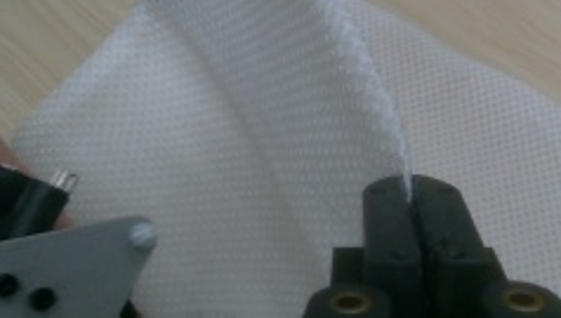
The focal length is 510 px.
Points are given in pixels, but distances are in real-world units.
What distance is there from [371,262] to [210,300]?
156 millimetres

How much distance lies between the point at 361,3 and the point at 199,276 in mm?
177

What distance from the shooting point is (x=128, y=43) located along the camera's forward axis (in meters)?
0.27

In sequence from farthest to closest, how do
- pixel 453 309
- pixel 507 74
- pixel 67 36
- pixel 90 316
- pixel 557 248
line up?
pixel 67 36 → pixel 507 74 → pixel 557 248 → pixel 90 316 → pixel 453 309

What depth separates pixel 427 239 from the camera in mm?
83

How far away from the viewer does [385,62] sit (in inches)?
10.84

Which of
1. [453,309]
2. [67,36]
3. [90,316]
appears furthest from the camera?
[67,36]

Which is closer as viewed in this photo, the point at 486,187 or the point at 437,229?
the point at 437,229

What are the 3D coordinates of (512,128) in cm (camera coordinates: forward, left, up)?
(24.4, -11.6, 1.6)

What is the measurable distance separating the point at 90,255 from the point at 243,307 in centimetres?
9.8

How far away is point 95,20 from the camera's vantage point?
0.34 metres

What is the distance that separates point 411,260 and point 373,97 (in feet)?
0.21

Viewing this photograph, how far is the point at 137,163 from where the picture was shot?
25.1 centimetres

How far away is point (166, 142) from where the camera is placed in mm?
250

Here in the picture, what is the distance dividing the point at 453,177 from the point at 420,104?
45 millimetres

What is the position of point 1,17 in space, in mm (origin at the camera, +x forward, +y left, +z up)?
(350, 170, 87)

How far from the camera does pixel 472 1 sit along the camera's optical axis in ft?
0.94

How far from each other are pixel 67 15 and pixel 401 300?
0.32 meters

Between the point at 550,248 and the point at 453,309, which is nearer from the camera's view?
the point at 453,309

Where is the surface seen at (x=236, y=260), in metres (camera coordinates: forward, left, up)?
(0.220, 0.018, -0.043)

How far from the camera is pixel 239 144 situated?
0.752 feet

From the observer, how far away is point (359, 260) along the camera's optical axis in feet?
0.29

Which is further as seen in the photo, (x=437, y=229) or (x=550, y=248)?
(x=550, y=248)
